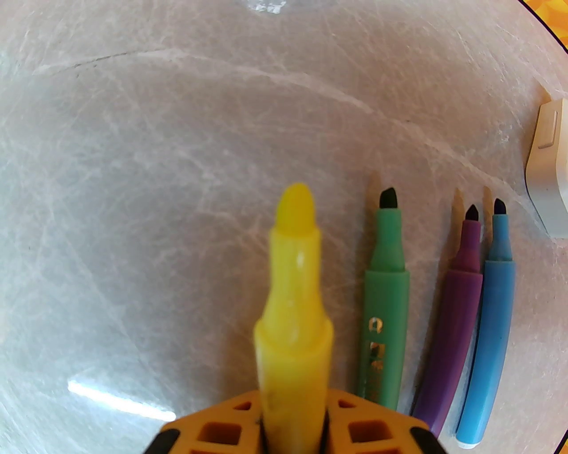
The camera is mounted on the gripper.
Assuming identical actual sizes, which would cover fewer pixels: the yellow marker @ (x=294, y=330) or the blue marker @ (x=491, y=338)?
The blue marker.
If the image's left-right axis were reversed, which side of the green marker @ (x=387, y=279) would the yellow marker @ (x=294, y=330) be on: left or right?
Right.
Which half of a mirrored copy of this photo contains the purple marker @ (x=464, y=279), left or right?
Left.
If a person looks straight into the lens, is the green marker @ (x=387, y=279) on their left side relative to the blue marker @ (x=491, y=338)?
No.
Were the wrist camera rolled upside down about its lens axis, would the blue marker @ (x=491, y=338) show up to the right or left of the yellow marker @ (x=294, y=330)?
Left.
